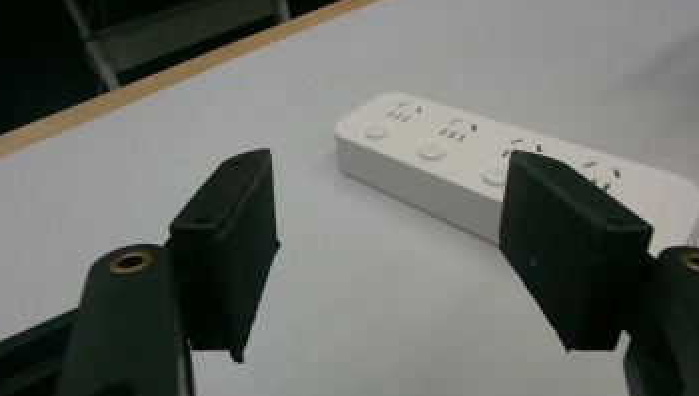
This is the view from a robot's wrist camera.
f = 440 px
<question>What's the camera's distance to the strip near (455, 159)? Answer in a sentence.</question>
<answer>Along the camera's viewing axis, the strip near (455, 159) is 25.0 cm out.</answer>
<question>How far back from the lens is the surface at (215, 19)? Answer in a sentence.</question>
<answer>Looking through the camera, the surface at (215, 19) is about 158.2 cm away.</answer>
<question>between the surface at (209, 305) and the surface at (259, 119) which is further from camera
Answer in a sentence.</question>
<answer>Of the surface at (209, 305) and the surface at (259, 119), the camera is farther from the surface at (259, 119).</answer>
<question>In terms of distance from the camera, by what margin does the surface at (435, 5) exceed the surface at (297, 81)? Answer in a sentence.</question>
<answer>With the surface at (297, 81) set to zero depth, the surface at (435, 5) sits at 13.2 cm.</answer>
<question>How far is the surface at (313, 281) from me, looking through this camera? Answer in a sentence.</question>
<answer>From where the picture was taken, the surface at (313, 281) is about 23.2 cm away.</answer>
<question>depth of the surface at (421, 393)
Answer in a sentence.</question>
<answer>Looking through the camera, the surface at (421, 393) is about 17.9 cm away.</answer>
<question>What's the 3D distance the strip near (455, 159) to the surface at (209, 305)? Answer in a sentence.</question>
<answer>The distance separating the strip near (455, 159) and the surface at (209, 305) is roughly 19.6 cm.</answer>
